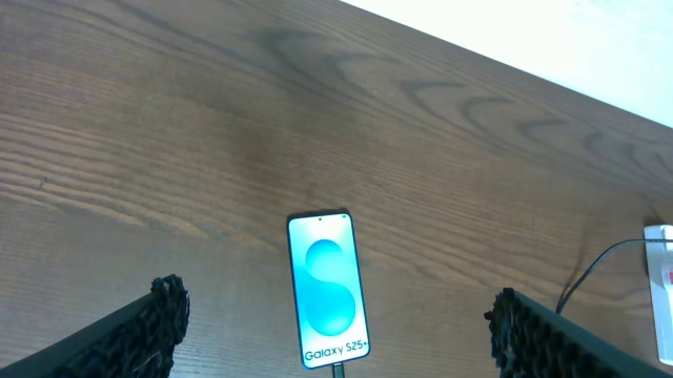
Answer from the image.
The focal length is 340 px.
The left-right offset of the phone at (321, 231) with respect to the end effector is 2.0 cm left.
Depth-wise, along the approach, the phone lies in front of the fingers by 25.0 cm.
